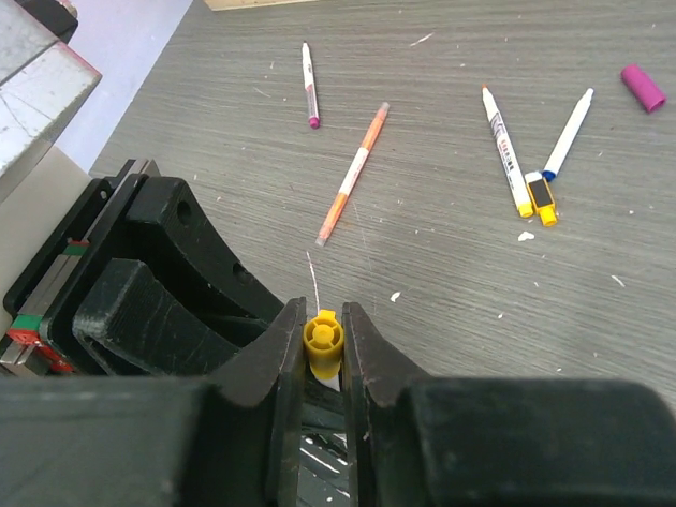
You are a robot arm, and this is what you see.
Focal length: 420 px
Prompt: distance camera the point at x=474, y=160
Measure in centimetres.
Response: It's 35.2 cm away.

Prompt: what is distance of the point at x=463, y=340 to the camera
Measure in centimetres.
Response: That's 30.2 cm.

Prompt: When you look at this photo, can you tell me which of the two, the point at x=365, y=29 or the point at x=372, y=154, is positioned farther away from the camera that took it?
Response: The more distant is the point at x=365, y=29.

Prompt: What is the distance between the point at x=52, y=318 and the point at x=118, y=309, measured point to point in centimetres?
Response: It comes to 1.4 cm.

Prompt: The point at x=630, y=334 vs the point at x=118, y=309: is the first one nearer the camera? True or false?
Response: False

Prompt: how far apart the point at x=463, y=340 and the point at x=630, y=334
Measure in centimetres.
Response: 10.1 cm

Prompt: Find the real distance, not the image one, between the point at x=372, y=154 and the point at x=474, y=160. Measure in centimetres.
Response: Close to 9.4 cm.

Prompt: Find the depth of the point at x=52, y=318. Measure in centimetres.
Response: 9.7 cm.

